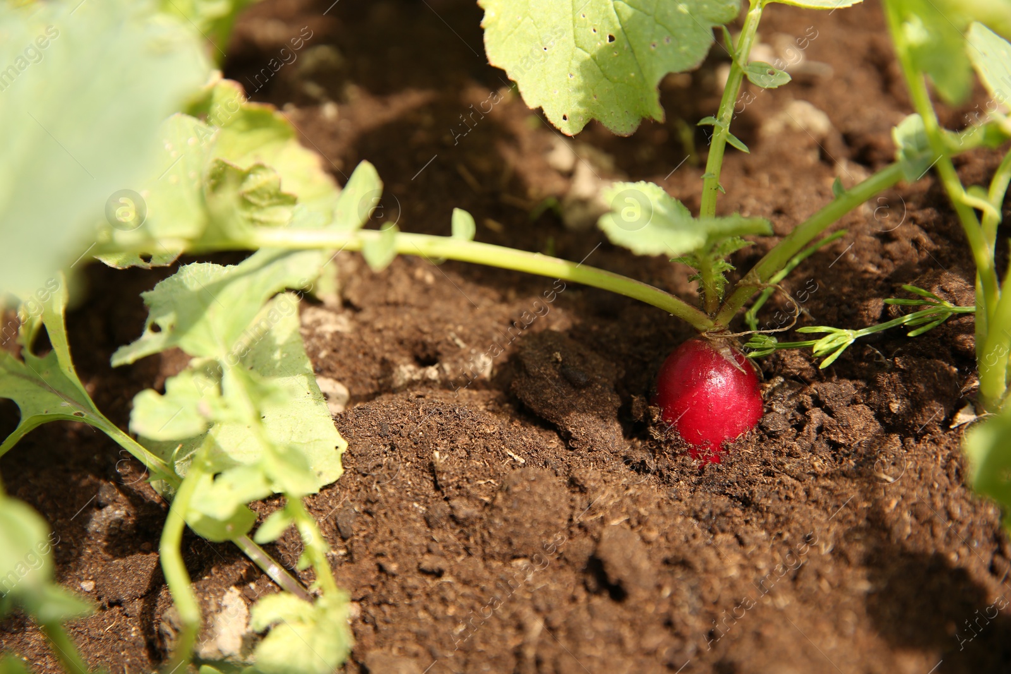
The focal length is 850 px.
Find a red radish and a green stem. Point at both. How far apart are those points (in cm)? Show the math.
Red radish: pixel (708, 395), depth ≈ 19.5 cm
Green stem: pixel (493, 261), depth ≈ 17.7 cm
Offset across the image ≈ 5.7 cm
Depth offset = 19.5 - 17.7 = 1.8 cm
Total distance = sqrt(offset across the image^2 + depth offset^2) = sqrt(5.7^2 + 1.8^2) = 6.0 cm
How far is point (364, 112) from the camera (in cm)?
29.2
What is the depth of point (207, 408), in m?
0.162
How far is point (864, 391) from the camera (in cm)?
19.8
